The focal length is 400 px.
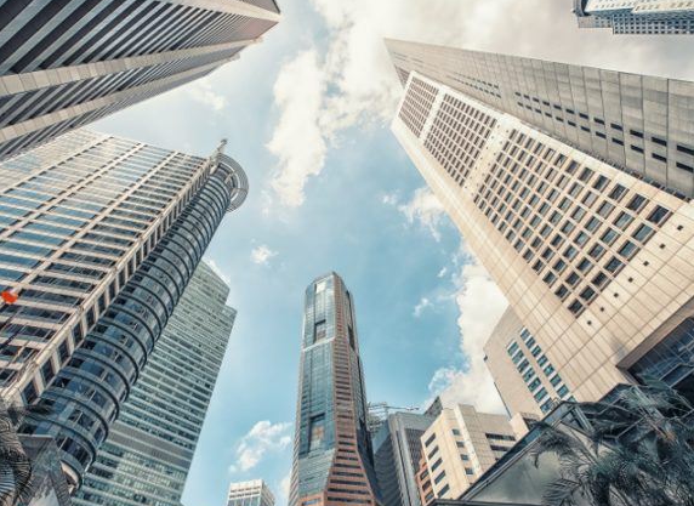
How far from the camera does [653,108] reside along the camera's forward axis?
37675 millimetres

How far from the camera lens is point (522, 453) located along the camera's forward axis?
17.5 meters

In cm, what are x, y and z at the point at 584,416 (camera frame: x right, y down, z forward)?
(1361, 959, 2371)

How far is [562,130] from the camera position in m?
52.4

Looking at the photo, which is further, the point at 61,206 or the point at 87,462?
the point at 61,206

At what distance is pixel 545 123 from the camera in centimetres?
5575

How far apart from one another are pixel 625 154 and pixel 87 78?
54.3 m

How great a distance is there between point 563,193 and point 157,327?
66.2 metres

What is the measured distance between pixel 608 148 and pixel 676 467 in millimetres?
39766

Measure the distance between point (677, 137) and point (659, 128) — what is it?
1964mm

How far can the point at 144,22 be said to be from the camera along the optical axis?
40.3m

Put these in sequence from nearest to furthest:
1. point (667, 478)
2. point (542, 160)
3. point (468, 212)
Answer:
point (667, 478) < point (542, 160) < point (468, 212)

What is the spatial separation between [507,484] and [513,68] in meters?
56.2

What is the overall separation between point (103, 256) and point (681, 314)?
72.6 metres

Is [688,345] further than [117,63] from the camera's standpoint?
No

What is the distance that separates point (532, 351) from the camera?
74428mm

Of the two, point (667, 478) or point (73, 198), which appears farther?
point (73, 198)

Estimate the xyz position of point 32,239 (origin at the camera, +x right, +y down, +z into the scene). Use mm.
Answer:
(-50333, -2020, 59405)

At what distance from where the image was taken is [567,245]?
4730 cm

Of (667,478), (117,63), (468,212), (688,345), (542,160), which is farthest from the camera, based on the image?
(468,212)

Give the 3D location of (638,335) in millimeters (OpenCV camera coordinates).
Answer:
(25677, 7496, 37096)

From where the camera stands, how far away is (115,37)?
1512 inches

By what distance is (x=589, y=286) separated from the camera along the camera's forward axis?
4322 centimetres
